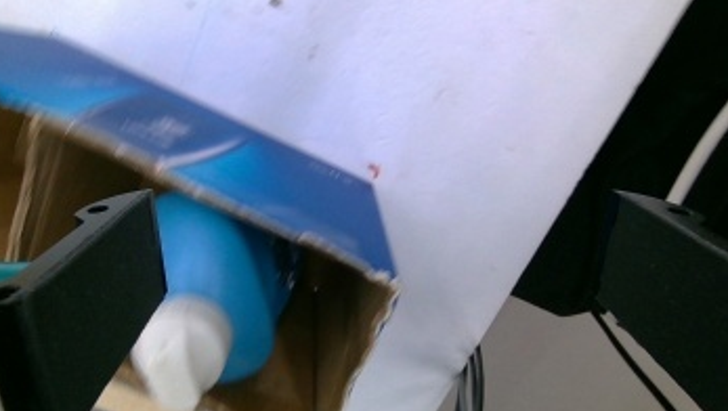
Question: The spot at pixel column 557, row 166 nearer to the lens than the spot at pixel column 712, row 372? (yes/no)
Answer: No.

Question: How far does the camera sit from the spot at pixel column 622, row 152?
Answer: About 17.2 inches from the camera.

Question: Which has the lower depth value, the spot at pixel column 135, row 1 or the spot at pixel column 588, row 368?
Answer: The closer one is the spot at pixel column 135, row 1.

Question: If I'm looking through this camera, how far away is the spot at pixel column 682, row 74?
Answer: Its depth is about 16.5 inches.

